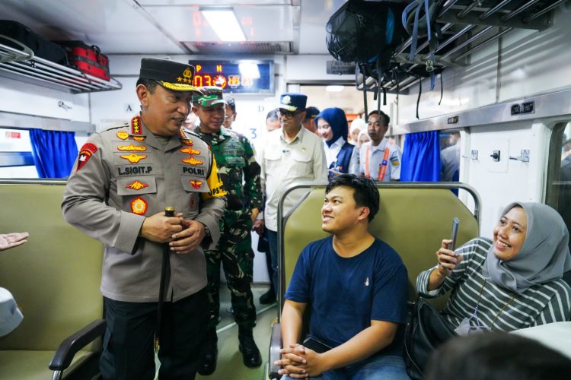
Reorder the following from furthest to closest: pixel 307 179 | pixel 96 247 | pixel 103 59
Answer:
pixel 103 59 → pixel 307 179 → pixel 96 247

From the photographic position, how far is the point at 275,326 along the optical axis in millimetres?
1787

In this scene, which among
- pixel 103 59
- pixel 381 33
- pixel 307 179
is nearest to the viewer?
pixel 381 33

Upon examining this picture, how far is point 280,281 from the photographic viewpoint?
2068mm

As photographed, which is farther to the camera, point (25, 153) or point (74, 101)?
point (74, 101)

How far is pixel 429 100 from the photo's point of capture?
395cm

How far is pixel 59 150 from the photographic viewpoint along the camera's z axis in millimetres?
4430

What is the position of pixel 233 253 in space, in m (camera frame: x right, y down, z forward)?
(-0.42, 0.52, 2.77)

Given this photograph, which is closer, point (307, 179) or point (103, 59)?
point (307, 179)

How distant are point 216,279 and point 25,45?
2660 millimetres

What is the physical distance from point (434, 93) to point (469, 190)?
6.93 feet

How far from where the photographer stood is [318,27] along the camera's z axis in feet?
12.7

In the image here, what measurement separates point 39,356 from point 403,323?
1931mm

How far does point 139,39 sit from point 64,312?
3634 mm

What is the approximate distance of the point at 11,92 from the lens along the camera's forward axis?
3.75 m

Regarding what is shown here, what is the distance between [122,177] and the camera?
5.25 ft

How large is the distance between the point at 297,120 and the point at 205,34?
1870 millimetres

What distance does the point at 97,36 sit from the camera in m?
4.25

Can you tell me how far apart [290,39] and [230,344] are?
3.58 meters

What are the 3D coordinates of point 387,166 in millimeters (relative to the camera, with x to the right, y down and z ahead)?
(1267, -287, 4219)

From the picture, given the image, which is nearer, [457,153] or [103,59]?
[457,153]

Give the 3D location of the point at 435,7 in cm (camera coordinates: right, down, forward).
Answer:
(77, -94, 175)

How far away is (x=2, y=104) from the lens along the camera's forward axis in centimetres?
364
